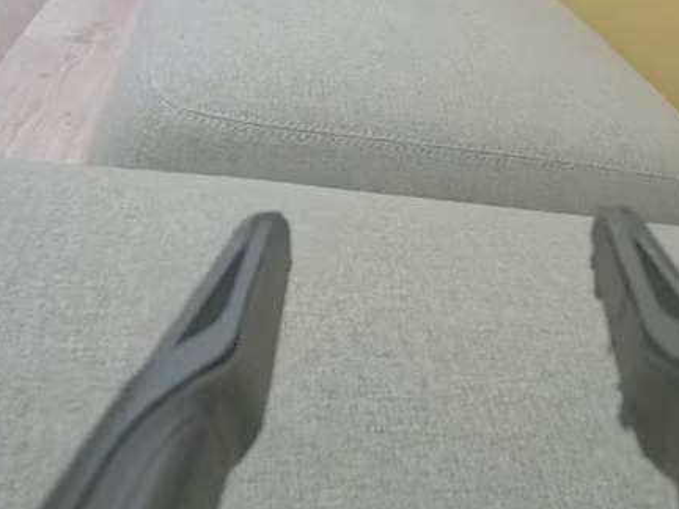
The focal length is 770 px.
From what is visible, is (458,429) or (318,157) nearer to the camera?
(458,429)

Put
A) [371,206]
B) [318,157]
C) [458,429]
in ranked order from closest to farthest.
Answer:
[458,429] → [371,206] → [318,157]

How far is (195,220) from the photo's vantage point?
0.384 m

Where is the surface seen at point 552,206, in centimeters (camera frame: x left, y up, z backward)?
(-17.7, 4.0, -62.3)

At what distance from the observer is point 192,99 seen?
58.7 cm

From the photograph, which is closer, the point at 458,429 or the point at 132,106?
the point at 458,429

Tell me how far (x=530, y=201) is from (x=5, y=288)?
418mm

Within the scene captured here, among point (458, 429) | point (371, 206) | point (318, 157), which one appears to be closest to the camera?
point (458, 429)

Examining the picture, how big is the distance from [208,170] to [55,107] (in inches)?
30.29

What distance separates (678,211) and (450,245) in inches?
13.68

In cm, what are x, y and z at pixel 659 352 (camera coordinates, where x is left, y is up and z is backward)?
(-3.3, -1.0, -7.7)

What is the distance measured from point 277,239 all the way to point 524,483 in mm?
195

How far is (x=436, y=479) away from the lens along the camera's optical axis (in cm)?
26.2

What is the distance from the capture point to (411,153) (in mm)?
598

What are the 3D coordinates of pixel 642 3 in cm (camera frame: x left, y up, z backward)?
(-39.1, 32.4, -93.0)

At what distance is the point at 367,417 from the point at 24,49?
132.6cm

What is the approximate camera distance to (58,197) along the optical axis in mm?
388

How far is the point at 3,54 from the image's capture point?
4.473ft

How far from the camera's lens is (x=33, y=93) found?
49.93 inches

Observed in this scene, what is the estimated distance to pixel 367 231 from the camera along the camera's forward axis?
40.3 cm

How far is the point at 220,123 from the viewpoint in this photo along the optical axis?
0.578 m

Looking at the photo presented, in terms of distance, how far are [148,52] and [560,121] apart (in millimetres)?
358
